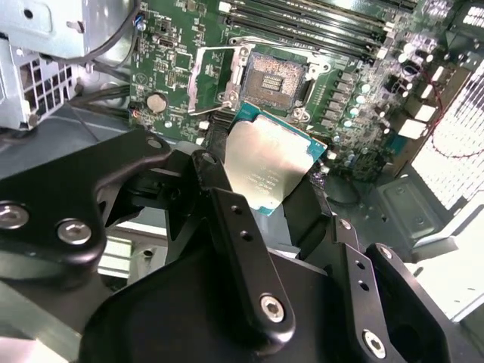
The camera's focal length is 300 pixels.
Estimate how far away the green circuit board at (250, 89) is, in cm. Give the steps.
Physical size ≈ 26.8 cm
Edge pixels: (131, 89), (388, 89)
Apparent size = 388 - 131 = 257 px
Depth = focal length * physical size / apparent size = 300 * 26.8 / 257 = 31.3 cm
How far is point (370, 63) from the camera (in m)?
0.281
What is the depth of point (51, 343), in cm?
5.8
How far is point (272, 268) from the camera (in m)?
0.073
